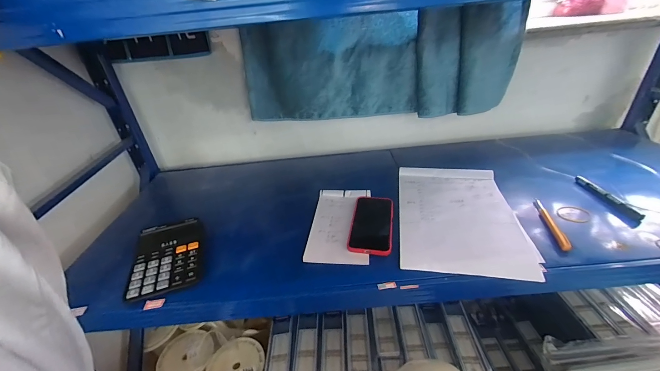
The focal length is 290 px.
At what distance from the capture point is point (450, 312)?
2.564ft

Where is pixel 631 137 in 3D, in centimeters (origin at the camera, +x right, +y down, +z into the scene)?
(89.4, -14.4, 85.7)

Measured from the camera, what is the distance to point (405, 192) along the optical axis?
66.3 centimetres

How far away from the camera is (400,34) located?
0.737 metres

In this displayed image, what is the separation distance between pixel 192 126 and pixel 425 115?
69.9 cm

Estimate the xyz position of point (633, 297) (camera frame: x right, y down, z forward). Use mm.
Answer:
(748, 275, 712)

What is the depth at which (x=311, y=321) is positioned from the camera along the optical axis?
760 millimetres

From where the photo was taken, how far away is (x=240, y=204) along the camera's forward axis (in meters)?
0.706

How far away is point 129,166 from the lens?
0.832 metres

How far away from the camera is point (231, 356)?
2.400 feet

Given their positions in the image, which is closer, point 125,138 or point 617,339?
point 617,339

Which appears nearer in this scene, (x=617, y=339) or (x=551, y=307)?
(x=617, y=339)

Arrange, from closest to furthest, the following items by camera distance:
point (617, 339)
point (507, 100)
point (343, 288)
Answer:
point (343, 288) → point (617, 339) → point (507, 100)

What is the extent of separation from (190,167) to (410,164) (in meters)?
0.684

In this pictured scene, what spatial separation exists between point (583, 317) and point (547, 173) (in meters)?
0.350

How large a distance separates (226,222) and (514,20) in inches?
33.92

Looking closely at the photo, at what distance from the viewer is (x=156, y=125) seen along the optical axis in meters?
0.872

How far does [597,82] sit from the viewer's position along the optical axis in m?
0.923

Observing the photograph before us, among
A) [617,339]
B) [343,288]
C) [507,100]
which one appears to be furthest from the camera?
[507,100]

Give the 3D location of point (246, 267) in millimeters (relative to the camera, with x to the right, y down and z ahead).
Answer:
(-147, 144, 510)

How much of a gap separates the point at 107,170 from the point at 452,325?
0.982 meters

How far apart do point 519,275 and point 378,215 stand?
485mm

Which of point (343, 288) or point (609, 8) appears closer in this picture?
point (343, 288)
